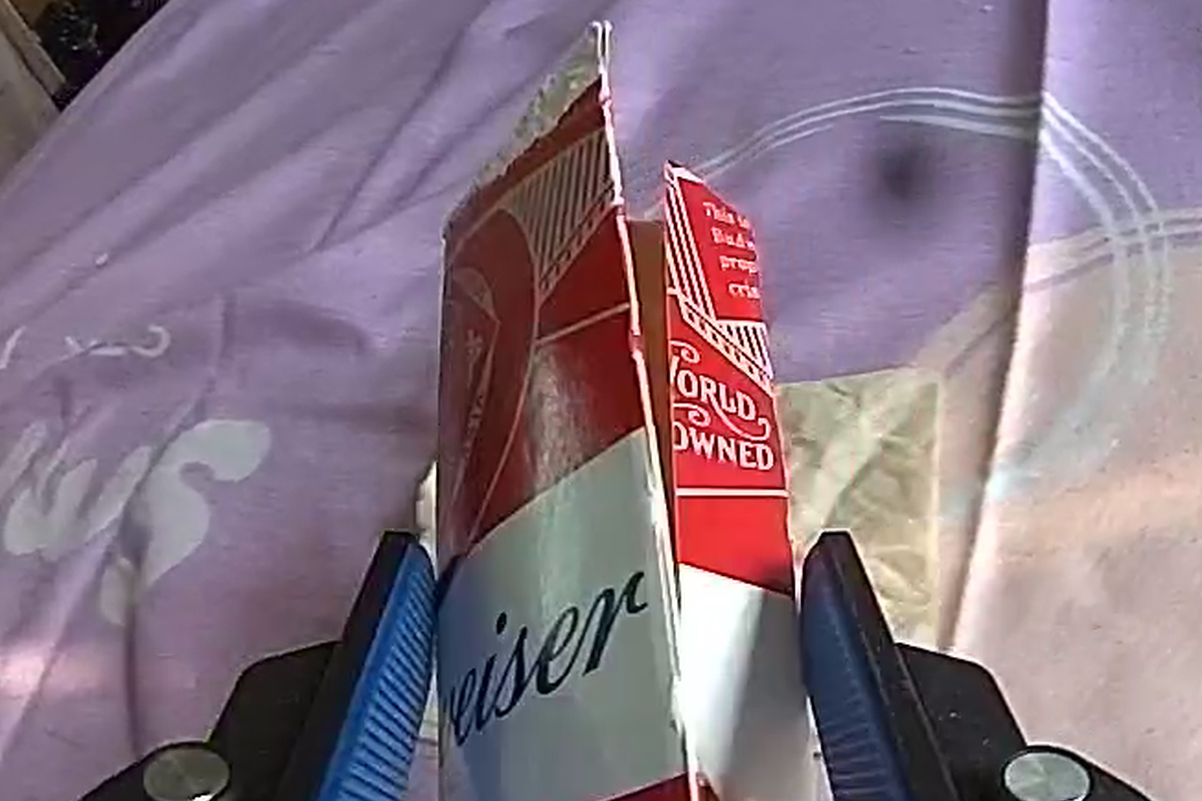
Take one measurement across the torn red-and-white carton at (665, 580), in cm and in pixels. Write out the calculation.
Actual span ~ 3.6 cm
Edge pixels: (447, 587), (791, 576)
Span in the image = sqrt((791 - 447)**2 + (587 - 576)**2) = 344 px
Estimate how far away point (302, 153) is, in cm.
41.5
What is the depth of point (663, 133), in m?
0.327
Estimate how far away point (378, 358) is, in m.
0.303
